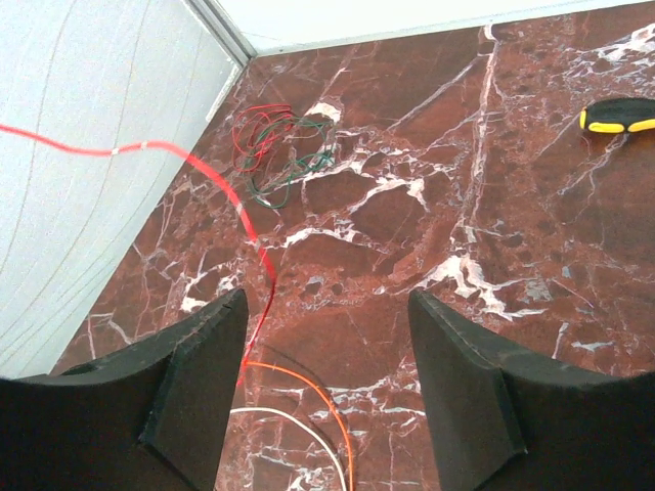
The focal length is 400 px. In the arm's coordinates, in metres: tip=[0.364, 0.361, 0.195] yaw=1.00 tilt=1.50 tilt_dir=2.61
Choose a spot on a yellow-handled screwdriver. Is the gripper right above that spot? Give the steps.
Yellow-handled screwdriver: pixel (624, 115)
Where the gripper would land: (446, 404)
Gap right in the picture ~ 0.171 m
Gap up in the picture ~ 0.178 m
Picture right, in the arm's axes = (cos(yaw), sin(yaw)) = (cos(1.00), sin(1.00)) = (0.540, 0.841)
Picture up, in the arm's axes = (-sin(yaw), cos(yaw)) = (-0.841, 0.540)
Move = gap right * picture right + gap up * picture up = 0.171 * (0.540, 0.841) + 0.178 * (-0.841, 0.540) = (-0.057, 0.240) m
Target = tip + move = (0.364, 0.361) + (-0.057, 0.240) = (0.307, 0.601) m
Length of the move = sqrt((-0.057)**2 + 0.240**2) = 0.247 m
Lined up (within 0.02 m)? 0.247 >= 0.02, so no
